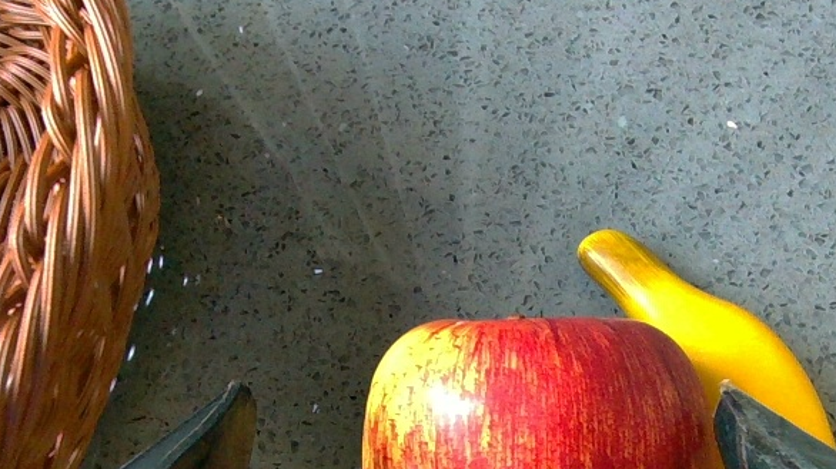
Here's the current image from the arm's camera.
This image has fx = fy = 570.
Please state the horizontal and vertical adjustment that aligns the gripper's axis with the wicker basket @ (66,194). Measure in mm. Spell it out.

eighty-one millimetres to the left, twenty-nine millimetres up

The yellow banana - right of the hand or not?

yep

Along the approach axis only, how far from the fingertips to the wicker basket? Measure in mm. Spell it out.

twenty-nine millimetres

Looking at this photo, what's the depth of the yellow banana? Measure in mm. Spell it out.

one hundred forty-one millimetres

